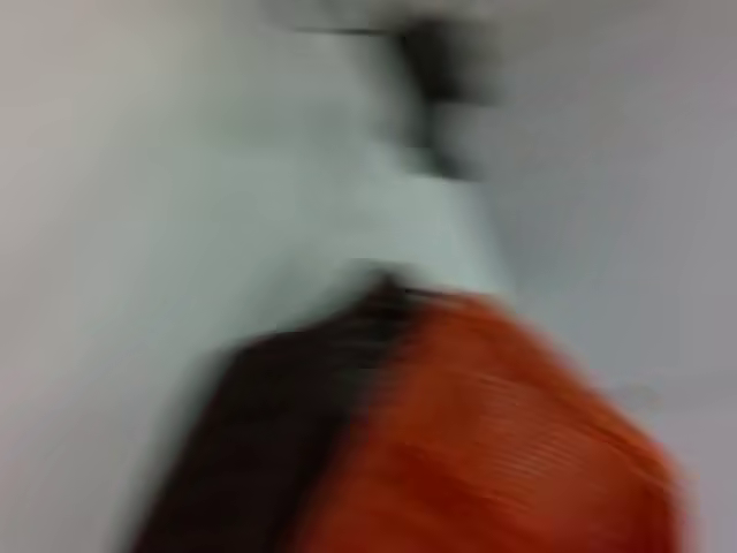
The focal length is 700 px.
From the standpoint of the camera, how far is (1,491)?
0.840ft

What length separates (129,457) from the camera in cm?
30.5

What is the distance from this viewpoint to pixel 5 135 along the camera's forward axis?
0.277 m

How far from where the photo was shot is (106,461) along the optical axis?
0.295 meters

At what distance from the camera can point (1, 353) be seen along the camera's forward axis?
264 millimetres
